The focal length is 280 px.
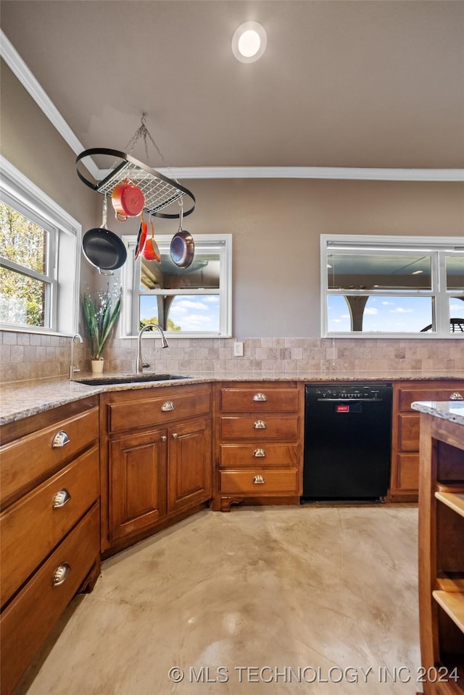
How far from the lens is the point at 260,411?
1946 mm

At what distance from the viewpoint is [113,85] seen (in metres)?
1.69

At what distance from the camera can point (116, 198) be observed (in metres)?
1.62

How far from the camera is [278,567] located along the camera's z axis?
1426 mm

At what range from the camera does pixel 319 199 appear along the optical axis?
101 inches

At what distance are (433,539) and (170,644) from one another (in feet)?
3.35

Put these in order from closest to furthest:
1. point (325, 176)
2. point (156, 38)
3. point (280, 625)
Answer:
1. point (280, 625)
2. point (156, 38)
3. point (325, 176)

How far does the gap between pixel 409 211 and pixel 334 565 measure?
2899 mm

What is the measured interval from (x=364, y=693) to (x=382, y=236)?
2892 millimetres

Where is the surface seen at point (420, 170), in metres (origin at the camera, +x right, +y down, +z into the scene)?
(1.71, -1.61, 2.51)

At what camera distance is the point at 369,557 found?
151cm

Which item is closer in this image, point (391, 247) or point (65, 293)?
point (65, 293)

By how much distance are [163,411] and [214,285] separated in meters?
1.36

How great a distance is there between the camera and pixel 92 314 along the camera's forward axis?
7.59 feet

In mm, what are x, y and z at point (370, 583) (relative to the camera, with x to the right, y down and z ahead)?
(666, 1142, 1335)

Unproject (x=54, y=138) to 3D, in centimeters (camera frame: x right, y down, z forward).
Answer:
(-122, -144, 190)

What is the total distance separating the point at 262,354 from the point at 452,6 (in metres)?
2.21

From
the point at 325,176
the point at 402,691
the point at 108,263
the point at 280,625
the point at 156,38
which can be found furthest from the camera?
the point at 325,176

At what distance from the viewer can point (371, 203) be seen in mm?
2578

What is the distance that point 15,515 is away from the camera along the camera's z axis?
786 millimetres

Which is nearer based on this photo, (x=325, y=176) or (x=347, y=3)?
(x=347, y=3)

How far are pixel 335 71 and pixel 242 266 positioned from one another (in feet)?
4.47
